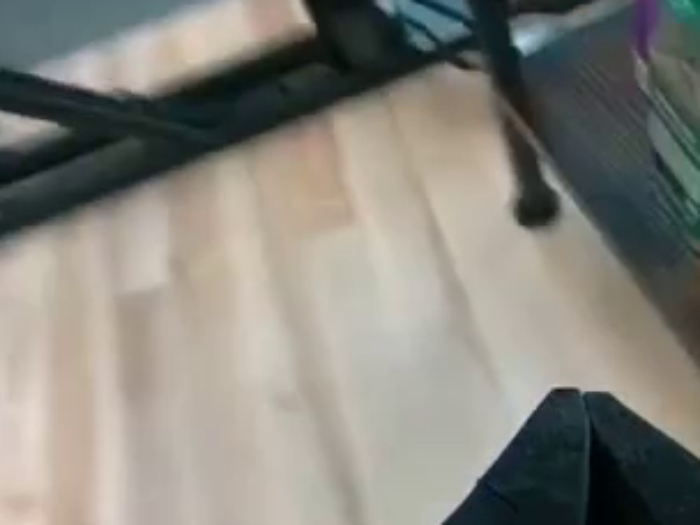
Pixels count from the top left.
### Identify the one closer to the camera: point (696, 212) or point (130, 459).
Point (696, 212) is nearer the lens.

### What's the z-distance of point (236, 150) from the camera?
57.8 cm from the camera.

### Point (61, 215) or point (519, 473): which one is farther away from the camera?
Point (61, 215).

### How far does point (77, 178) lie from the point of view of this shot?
Approximately 59.5 cm.

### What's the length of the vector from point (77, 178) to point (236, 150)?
The distance is about 11.5 cm.

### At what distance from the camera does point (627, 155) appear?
The camera is 31.3 cm from point (627, 155).

